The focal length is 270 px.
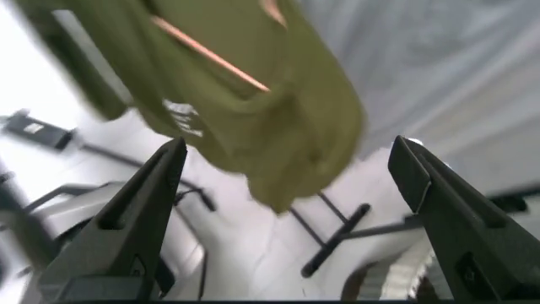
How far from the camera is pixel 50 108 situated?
43.57 inches

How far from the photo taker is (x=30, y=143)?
1.03m

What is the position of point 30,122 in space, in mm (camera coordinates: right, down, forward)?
(-902, -105, 1029)

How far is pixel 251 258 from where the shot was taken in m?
1.05

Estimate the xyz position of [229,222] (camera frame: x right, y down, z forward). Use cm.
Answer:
(-15.1, 28.2, 108.0)

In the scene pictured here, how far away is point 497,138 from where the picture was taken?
1039mm

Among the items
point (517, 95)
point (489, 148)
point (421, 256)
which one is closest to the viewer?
point (421, 256)

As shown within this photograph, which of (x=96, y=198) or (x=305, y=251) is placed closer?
(x=96, y=198)

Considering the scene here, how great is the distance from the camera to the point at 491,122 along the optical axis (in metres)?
1.01

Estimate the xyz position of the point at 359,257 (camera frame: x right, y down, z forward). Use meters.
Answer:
(0.378, 0.439, 1.125)

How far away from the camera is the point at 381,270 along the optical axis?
0.85 m

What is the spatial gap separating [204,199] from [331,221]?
0.53m

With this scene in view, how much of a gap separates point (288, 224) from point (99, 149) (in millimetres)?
817

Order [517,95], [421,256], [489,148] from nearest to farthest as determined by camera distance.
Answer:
1. [421,256]
2. [517,95]
3. [489,148]

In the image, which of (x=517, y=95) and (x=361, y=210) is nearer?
(x=517, y=95)

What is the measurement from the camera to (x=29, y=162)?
39.64 inches

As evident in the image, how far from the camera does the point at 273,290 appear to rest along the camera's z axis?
102.0cm

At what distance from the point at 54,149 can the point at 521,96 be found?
65.79 inches

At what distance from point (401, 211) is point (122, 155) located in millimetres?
1217

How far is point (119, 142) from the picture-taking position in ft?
3.65

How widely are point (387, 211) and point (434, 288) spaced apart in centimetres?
34.5

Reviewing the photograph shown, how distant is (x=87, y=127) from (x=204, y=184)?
53.1cm
